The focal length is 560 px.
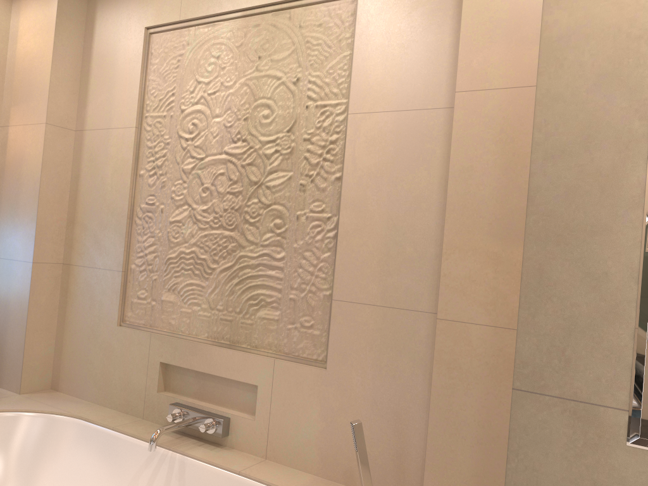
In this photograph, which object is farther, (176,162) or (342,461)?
(176,162)

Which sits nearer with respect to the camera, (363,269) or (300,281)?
(363,269)

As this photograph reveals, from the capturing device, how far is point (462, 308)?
5.03 feet

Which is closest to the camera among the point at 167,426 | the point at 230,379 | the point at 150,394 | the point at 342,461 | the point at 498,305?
the point at 498,305

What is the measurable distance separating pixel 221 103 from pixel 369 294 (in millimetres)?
1015

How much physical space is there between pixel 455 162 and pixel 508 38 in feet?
1.17

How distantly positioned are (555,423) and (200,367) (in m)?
1.71

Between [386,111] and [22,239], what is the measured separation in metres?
1.82

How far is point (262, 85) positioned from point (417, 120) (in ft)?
2.24

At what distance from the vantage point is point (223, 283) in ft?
7.22

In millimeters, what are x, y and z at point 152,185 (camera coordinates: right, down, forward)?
(-743, -251, 2436)

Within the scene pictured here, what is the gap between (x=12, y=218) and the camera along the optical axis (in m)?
2.66

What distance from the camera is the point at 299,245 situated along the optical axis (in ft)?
6.64

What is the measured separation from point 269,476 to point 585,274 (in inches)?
58.2

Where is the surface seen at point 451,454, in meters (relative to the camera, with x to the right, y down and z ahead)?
(0.35, 0.57, 1.53)

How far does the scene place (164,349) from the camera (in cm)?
231

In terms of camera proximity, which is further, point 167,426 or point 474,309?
point 167,426

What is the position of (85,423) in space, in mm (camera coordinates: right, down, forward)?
(-971, 736, 2288)

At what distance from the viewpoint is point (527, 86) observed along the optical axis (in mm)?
1481

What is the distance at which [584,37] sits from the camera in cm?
71

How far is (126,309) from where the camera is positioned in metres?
2.48

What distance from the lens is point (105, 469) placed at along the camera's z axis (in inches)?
84.4

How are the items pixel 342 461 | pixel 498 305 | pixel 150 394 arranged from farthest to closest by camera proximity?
1. pixel 150 394
2. pixel 342 461
3. pixel 498 305
